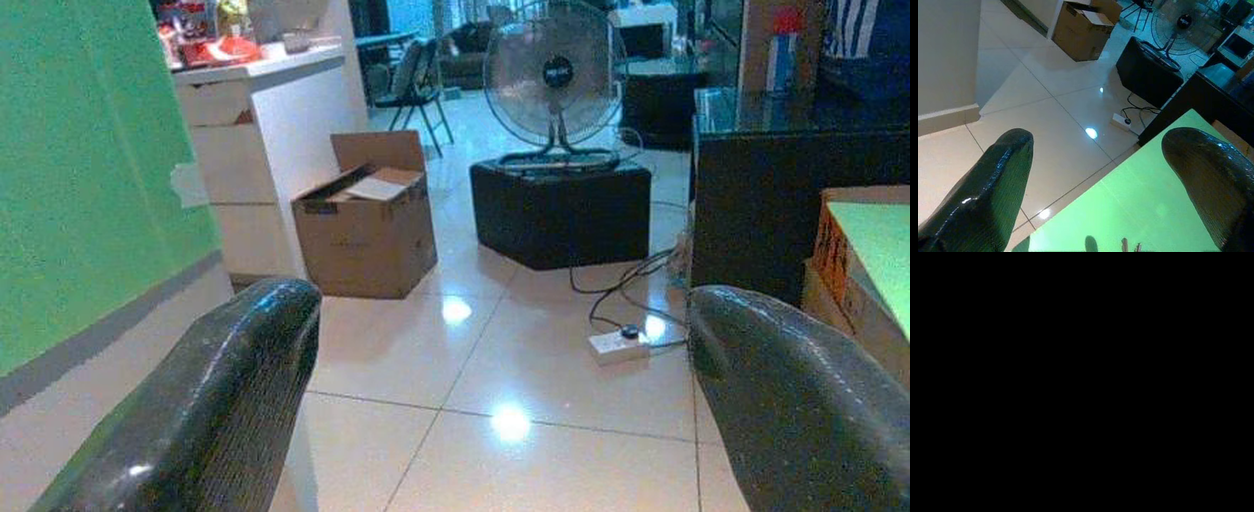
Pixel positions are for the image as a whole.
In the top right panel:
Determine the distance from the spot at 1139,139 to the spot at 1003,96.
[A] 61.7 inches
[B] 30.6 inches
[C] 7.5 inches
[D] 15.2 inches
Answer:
B
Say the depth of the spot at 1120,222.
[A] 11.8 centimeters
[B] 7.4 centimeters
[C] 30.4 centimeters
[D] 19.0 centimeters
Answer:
C
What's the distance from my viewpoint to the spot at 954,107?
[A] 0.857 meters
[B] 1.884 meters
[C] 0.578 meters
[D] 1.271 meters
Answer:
A
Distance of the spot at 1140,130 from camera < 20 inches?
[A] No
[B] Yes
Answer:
A
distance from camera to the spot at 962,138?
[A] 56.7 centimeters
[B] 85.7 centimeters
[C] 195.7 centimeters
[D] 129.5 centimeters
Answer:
B
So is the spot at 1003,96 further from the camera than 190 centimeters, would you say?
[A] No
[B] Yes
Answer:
A
